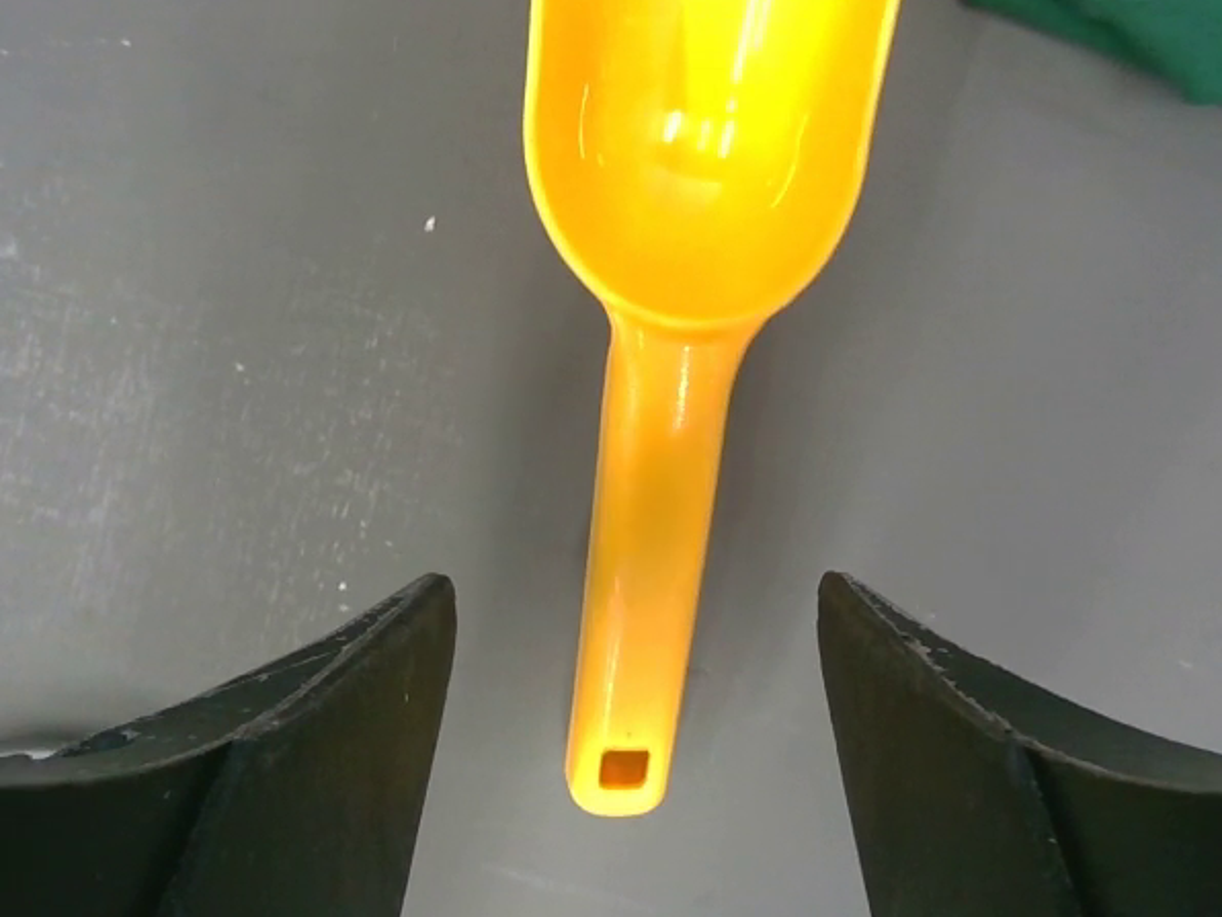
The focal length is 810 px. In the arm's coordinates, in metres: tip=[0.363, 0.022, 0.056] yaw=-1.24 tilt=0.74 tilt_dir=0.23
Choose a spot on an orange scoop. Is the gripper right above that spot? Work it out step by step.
Orange scoop: pixel (700, 117)
Spot straight below the gripper: (632, 583)
Gap right in the picture ≈ 0.012 m
Gap up in the picture ≈ 0.088 m
Picture right, in the arm's axes = (cos(yaw), sin(yaw)) = (cos(-1.24), sin(-1.24)) = (0.325, -0.946)
Picture up, in the arm's axes = (-sin(yaw), cos(yaw)) = (0.946, 0.325)
Move = gap right × picture right + gap up × picture up = 0.012 × (0.325, -0.946) + 0.088 × (0.946, 0.325) = (0.087, 0.017) m
Target = tip + move = (0.363, 0.022) + (0.087, 0.017) = (0.450, 0.039) m
Length of the move = √(0.087² + 0.017²) = 0.089 m
Lined up (within 0.02 m)? 0.089 ≥ 0.02, so no
